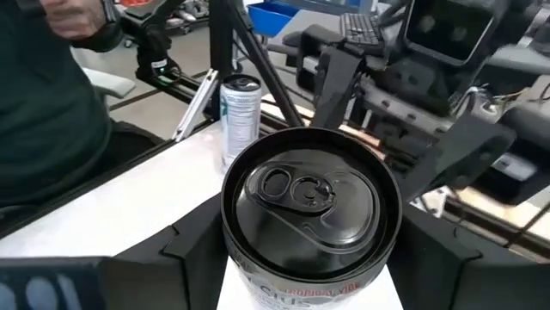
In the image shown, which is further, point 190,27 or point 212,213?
point 190,27

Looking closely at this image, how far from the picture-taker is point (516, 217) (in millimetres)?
426

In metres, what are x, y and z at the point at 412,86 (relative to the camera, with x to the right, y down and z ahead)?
(0.092, -0.047, 0.190)

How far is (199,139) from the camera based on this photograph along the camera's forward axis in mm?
528

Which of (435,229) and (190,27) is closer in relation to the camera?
(435,229)

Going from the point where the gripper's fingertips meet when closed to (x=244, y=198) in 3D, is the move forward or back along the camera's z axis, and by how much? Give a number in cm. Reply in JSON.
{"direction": "back", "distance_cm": 1.8}

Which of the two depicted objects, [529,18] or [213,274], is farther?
[529,18]

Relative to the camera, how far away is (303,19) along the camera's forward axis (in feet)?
3.58

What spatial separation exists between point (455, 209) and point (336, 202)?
43.4 cm

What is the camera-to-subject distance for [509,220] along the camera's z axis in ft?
1.37

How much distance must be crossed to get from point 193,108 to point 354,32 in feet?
2.19

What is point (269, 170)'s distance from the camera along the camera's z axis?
94 mm

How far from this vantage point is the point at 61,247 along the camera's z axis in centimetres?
33.1

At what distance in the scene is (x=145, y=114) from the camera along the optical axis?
7.042ft

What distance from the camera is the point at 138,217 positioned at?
37.7 cm

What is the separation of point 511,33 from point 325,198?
0.15 meters

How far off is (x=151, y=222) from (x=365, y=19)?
107.1 centimetres

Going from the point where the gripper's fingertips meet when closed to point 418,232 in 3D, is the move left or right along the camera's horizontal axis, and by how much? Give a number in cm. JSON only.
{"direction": "right", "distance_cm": 2.8}

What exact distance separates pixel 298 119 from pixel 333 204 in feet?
1.32

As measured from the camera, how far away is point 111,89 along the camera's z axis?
0.65 meters

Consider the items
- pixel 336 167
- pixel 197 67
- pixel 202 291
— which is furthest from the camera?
pixel 197 67

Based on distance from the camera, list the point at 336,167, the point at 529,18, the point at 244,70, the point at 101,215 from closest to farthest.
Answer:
the point at 336,167 → the point at 529,18 → the point at 101,215 → the point at 244,70

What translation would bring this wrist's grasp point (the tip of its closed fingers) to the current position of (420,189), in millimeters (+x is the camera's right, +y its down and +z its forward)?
(68, 0, 42)

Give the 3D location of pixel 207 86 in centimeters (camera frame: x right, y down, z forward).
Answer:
(-13.5, -13.1, 52.7)

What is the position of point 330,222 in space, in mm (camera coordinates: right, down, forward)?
(16, 21, 85)

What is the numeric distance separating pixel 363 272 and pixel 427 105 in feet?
0.50

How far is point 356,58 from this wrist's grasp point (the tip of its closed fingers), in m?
0.13
